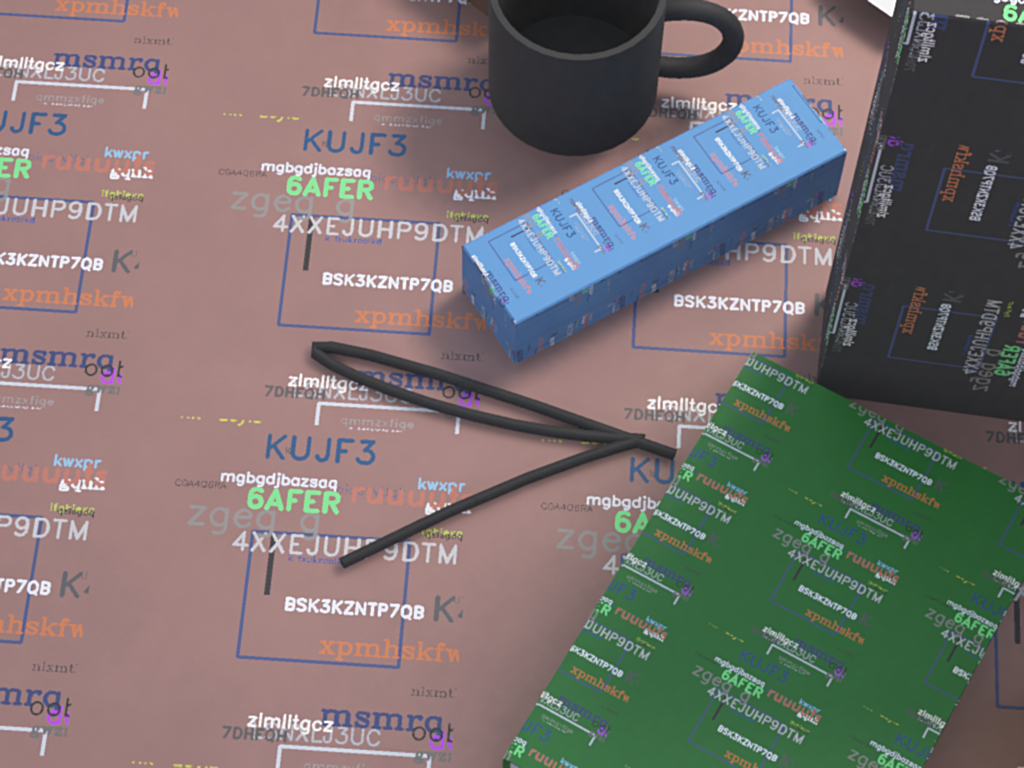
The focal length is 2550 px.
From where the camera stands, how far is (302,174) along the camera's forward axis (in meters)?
1.171

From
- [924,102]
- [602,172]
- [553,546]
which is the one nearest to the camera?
[924,102]

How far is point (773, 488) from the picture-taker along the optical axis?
3.496 ft

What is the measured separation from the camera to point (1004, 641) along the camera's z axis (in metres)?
1.068

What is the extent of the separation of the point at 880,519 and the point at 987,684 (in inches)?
3.21

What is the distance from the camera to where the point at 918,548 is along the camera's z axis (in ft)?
3.457

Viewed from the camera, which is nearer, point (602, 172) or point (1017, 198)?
point (1017, 198)

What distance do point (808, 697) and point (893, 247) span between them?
183mm

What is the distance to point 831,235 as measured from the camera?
45.60 inches

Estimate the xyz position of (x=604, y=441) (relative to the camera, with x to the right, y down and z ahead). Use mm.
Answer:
(40, 25, 1105)

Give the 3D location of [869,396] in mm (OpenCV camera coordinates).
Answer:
(156, 5, 1115)

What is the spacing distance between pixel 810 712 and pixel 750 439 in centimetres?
12.3

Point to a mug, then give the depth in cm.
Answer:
[595,84], 112.6 cm

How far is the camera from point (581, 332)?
3.721 feet

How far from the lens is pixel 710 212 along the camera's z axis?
1.119 m

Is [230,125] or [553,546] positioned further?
[230,125]

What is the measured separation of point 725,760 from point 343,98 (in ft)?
1.220

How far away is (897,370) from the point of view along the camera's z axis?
1.091 meters
